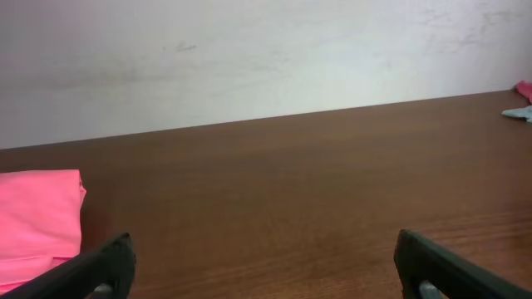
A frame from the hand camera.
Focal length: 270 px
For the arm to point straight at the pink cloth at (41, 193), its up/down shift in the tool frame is 12 centimeters down.
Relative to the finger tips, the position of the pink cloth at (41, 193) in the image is higher.
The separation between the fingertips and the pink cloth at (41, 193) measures 35 centimeters.
